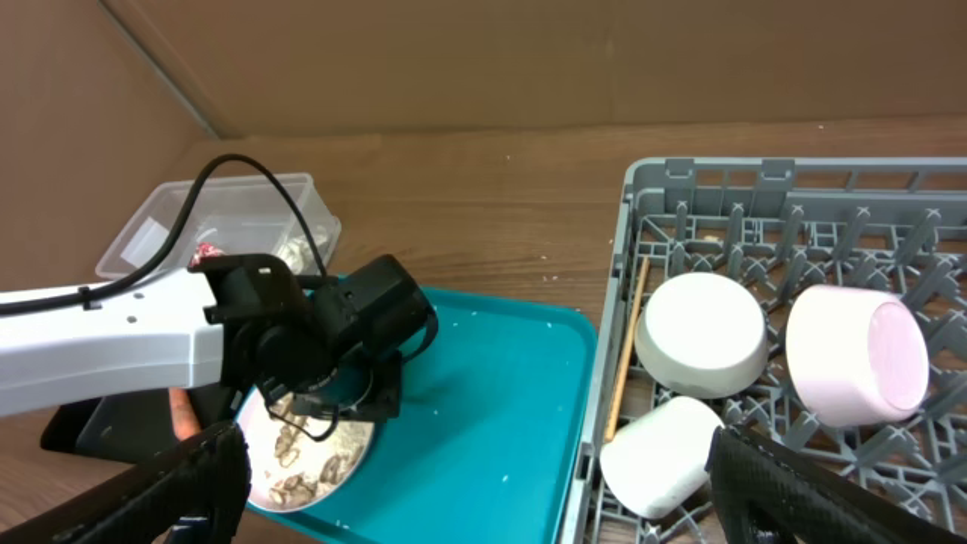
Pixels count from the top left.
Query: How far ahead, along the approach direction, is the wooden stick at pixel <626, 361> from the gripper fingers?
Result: Close to 317 mm.
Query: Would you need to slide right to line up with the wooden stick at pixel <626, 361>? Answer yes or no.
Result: yes
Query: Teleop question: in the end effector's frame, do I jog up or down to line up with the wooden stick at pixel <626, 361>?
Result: Move the gripper down.
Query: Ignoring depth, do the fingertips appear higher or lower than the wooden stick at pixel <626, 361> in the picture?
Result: The fingertips are lower in the picture.
